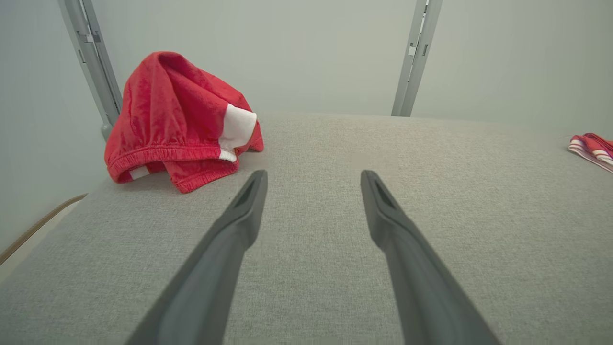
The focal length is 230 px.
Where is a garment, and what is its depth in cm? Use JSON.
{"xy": [186, 128], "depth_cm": 27.1}
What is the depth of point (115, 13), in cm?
67.0
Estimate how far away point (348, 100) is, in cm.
82.1
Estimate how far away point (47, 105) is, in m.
0.52
